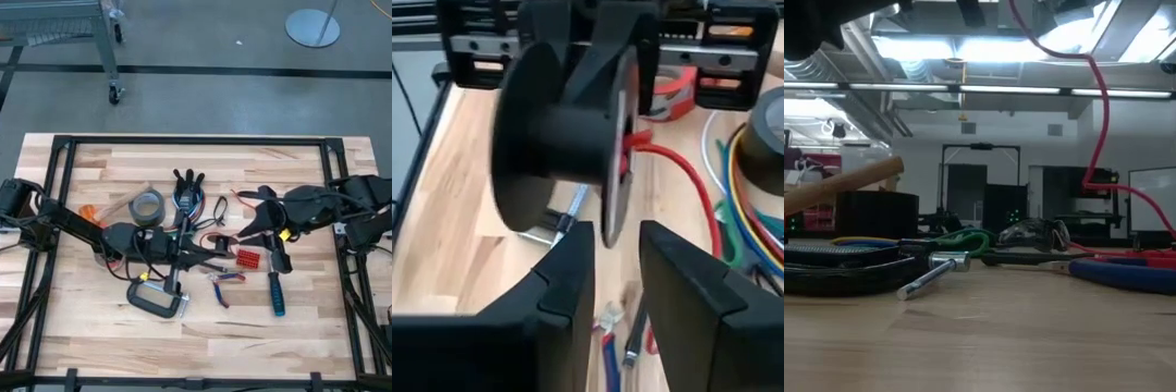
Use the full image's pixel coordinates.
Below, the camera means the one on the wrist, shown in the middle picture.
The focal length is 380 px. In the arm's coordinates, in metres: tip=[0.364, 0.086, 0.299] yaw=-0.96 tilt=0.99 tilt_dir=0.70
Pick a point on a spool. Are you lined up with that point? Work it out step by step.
Spool: at (615, 132)
Where the gripper would land if it went straight down: (633, 387)
Offset right in the picture ≈ 0.003 m
Offset up in the picture ≈ 0.039 m
Picture right, in the arm's axes = (cos(yaw), sin(yaw)) = (cos(-0.96), sin(-0.96)) = (0.574, -0.819)
Picture up, in the arm's axes = (-sin(yaw), cos(yaw)) = (0.819, 0.574)
Move = offset right * picture right + offset up * picture up = 0.003 * (0.574, -0.819) + 0.039 * (0.819, 0.574) = (0.034, 0.020) m
New position = tip + move = (0.364, 0.086) + (0.034, 0.020) = (0.398, 0.106) m
Distance to move = sqrt(0.034^2 + 0.020^2) = 0.039 m
Lined up (within 0.02 m)? 0.039 >= 0.02, so no
